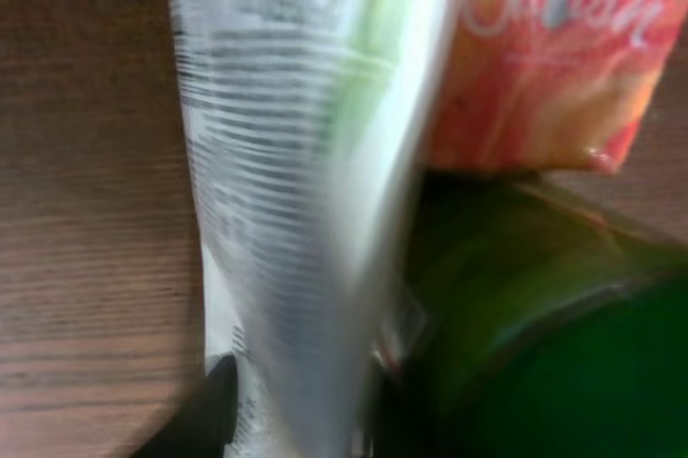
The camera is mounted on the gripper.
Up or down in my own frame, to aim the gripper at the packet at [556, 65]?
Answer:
up
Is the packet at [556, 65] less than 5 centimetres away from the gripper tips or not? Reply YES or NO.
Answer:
NO
